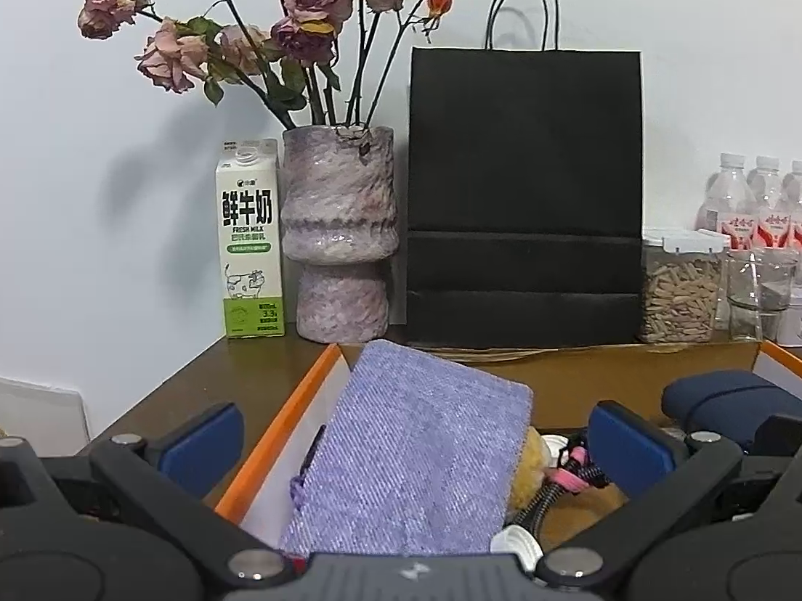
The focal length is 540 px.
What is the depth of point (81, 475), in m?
0.08
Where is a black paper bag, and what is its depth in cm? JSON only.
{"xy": [524, 193], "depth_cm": 56.1}
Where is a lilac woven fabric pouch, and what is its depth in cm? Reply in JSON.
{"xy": [415, 462], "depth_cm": 23.8}
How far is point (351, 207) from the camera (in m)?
0.57
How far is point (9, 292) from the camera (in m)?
0.77
